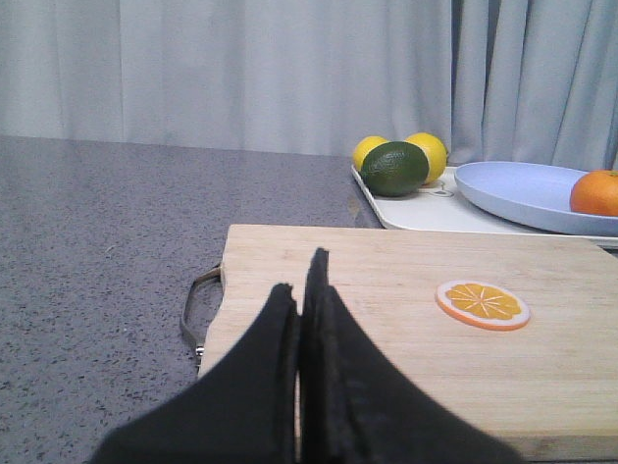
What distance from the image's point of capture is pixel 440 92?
74.6cm

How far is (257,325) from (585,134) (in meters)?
0.884

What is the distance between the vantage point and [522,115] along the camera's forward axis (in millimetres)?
792

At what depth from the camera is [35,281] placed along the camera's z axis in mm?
335

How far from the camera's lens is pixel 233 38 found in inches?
27.34

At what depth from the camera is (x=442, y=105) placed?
29.66 inches

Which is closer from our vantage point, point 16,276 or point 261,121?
point 16,276

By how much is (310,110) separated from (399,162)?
0.255m

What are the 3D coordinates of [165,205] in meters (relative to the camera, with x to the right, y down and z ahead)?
(-0.148, -0.028, 0.497)

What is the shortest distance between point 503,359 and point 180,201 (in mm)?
362

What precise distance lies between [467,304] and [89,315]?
0.235m

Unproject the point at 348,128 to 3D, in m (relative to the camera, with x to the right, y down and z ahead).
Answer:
(0.064, -0.167, 0.771)

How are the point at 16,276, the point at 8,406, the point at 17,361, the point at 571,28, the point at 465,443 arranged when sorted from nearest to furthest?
the point at 465,443
the point at 8,406
the point at 17,361
the point at 16,276
the point at 571,28

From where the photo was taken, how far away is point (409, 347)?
267 millimetres

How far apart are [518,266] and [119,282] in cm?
30.0

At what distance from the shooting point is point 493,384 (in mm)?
245

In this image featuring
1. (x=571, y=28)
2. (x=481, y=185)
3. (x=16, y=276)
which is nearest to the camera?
(x=16, y=276)

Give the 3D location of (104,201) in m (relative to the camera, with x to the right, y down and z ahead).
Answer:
(-0.211, -0.032, 0.498)

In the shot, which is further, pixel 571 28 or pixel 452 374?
pixel 571 28

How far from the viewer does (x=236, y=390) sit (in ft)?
0.238

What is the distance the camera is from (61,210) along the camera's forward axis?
465 millimetres

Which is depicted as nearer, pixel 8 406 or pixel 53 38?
pixel 8 406

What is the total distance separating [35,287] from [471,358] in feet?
0.914
